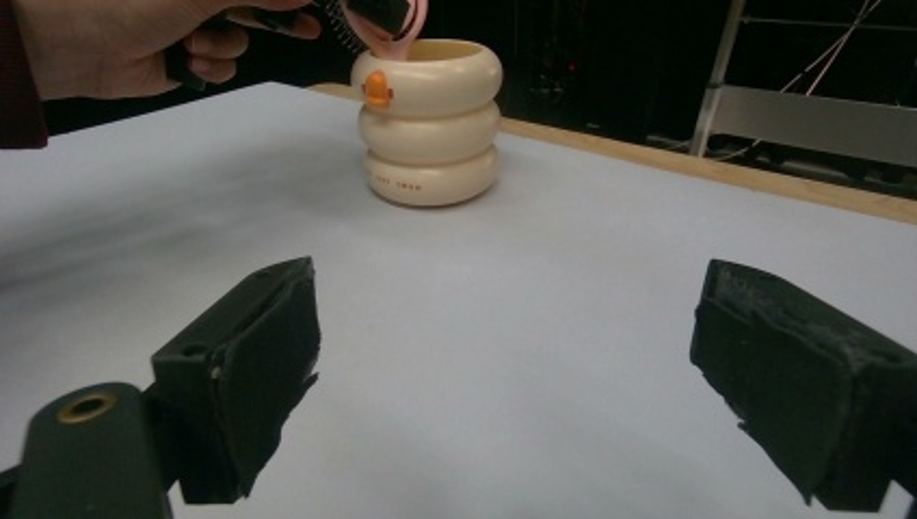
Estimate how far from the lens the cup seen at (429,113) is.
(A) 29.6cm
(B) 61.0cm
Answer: (A)
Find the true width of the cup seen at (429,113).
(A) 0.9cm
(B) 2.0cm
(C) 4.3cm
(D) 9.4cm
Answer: (D)
